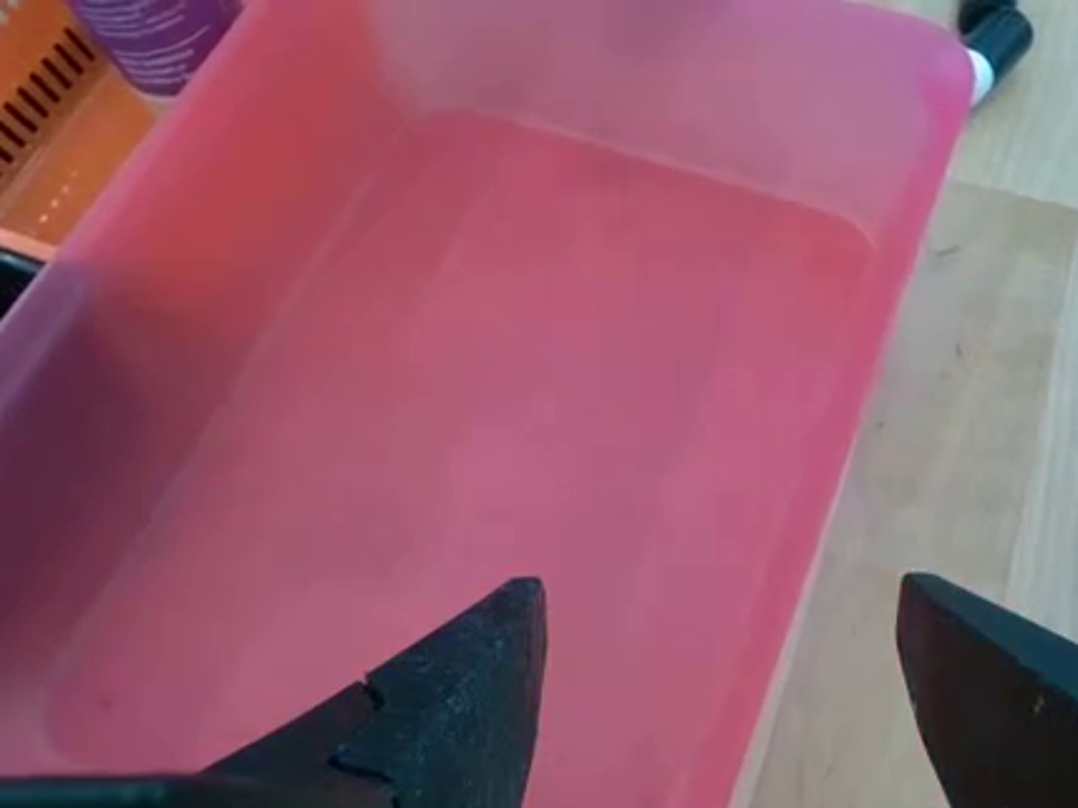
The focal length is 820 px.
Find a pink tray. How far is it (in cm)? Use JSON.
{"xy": [436, 343], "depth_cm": 25.0}
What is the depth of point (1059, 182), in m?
0.26
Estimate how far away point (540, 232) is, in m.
0.26
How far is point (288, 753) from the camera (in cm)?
6.1
